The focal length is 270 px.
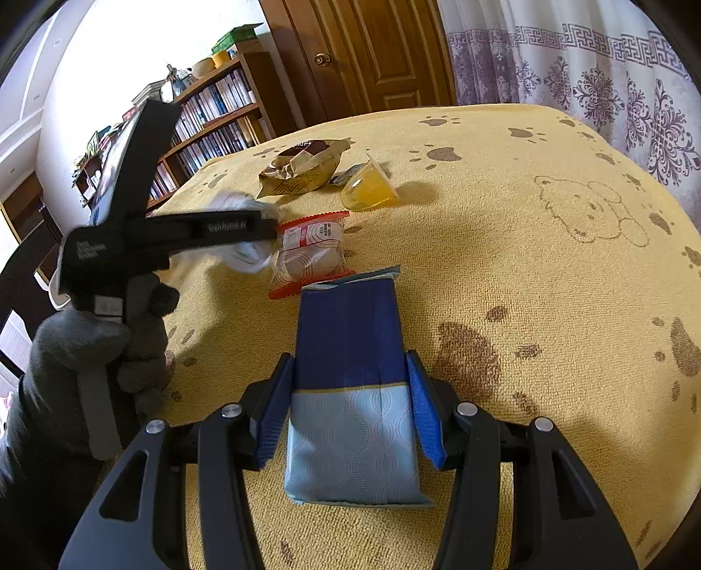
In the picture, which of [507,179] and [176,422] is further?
[507,179]

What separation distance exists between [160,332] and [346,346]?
0.377 feet

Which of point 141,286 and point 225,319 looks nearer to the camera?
point 141,286

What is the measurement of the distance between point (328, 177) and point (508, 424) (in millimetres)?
255

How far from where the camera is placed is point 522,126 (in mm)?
276

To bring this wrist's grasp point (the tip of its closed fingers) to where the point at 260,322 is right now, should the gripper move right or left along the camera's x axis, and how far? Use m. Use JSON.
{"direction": "left", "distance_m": 0.058}

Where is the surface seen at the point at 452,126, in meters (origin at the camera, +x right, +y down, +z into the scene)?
(0.149, -0.233, 0.316)

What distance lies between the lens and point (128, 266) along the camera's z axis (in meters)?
0.095

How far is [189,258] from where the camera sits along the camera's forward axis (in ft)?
0.859

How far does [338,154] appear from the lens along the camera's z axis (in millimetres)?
252

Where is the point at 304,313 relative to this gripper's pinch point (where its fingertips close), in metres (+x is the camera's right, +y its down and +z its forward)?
(-0.024, -0.024, 0.007)

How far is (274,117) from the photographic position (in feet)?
3.435

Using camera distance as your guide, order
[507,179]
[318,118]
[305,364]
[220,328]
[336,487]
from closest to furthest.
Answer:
[336,487], [305,364], [220,328], [507,179], [318,118]

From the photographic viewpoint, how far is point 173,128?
10.9cm

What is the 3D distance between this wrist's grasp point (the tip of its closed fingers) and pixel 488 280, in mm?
90

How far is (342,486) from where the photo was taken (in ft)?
0.256

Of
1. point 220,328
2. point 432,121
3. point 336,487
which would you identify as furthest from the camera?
point 432,121

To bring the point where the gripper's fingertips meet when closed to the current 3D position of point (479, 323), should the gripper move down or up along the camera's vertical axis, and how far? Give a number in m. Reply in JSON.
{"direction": "up", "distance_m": 0.019}

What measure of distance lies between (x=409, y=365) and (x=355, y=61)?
136.8 cm

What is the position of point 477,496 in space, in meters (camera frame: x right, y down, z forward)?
(0.029, 0.047, 0.042)

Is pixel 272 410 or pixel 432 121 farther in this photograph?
pixel 432 121

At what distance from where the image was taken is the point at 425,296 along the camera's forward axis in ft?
0.480

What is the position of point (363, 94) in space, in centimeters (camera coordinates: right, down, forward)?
(7.4, -93.9, 105.6)

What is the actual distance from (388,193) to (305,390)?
0.158 meters

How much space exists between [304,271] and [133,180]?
0.114m

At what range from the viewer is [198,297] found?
20.8 centimetres

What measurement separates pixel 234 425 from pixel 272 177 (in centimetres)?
24.4
